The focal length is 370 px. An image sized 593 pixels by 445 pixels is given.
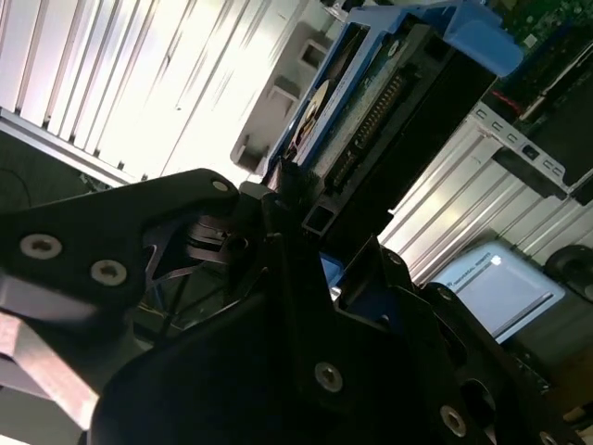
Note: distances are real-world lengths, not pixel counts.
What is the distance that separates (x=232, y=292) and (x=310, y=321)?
0.04m

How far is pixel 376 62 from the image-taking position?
0.13m

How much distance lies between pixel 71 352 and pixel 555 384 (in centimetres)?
256.9

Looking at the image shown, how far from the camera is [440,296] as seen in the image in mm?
122

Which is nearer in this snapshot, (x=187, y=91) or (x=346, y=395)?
(x=346, y=395)

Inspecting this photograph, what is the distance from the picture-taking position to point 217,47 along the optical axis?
490 millimetres

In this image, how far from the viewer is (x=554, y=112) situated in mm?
504

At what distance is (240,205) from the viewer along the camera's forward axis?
11.8cm

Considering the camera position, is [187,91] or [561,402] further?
[561,402]

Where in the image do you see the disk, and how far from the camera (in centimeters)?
(371, 103), 11.3 centimeters

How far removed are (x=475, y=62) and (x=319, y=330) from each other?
82mm

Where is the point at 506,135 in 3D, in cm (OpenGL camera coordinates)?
(21.3, 8.5, -36.7)

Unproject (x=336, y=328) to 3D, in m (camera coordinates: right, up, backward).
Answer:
(0.009, -0.023, -0.079)

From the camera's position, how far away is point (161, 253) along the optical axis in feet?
0.32

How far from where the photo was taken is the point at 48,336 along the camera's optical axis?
64mm

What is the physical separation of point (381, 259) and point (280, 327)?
0.06 meters

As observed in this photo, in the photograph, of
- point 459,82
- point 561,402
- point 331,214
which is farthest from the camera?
point 561,402

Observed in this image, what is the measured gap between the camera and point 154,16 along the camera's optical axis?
471 millimetres
